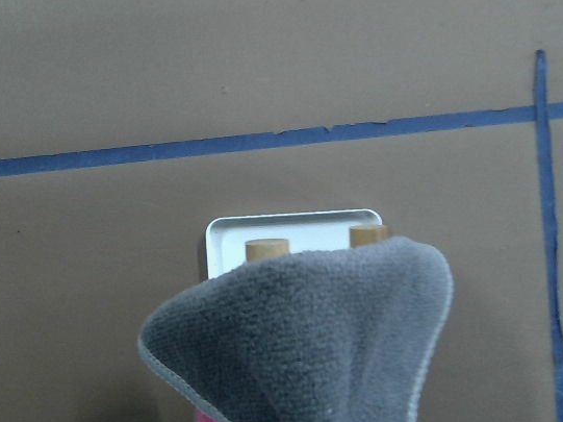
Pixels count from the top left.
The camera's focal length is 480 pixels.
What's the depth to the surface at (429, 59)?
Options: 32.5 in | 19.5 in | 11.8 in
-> 11.8 in
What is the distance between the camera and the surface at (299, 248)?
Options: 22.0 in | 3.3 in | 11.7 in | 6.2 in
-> 11.7 in
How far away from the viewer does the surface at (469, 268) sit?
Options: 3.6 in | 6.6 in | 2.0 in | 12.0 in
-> 12.0 in
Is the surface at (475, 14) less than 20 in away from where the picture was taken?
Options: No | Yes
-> Yes
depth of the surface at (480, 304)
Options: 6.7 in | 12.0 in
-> 12.0 in
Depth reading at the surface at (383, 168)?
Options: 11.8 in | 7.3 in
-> 11.8 in
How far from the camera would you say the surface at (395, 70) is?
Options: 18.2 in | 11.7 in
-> 11.7 in
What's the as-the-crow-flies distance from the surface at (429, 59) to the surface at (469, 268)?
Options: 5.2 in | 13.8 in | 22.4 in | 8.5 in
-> 5.2 in
